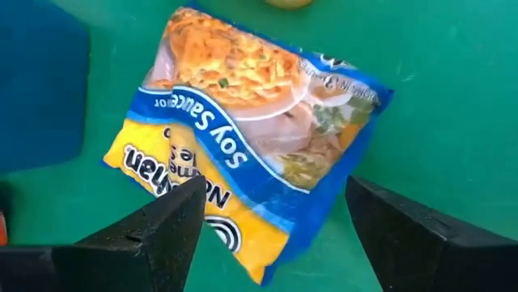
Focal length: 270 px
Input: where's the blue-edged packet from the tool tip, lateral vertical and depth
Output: Left by 17 mm / up by 16 mm / forward by 17 mm
